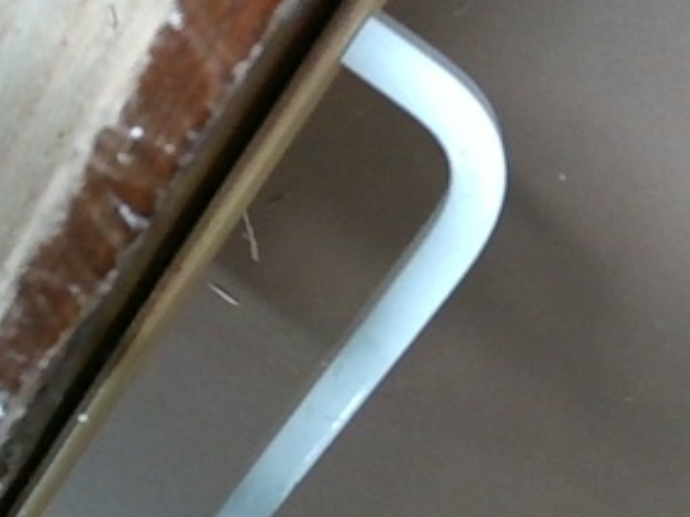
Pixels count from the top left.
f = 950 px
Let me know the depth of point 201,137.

113 mm.

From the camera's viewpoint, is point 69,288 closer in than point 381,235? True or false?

True.

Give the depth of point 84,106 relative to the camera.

188 mm.

